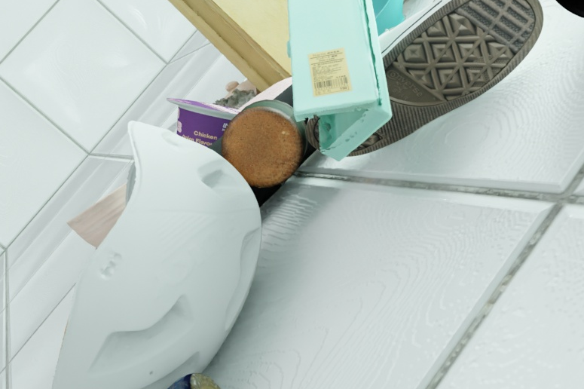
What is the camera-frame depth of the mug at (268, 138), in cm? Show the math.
Opposite edges: (263, 100), (263, 188)
Physical size parallel to the image plane ≈ 9.1 cm
Size in the image = 188 - 100 = 88 px
Focal length ≈ 690 px
Depth = focal length * physical size / size in the image = 690 * 9.1 / 88 = 71.4 cm
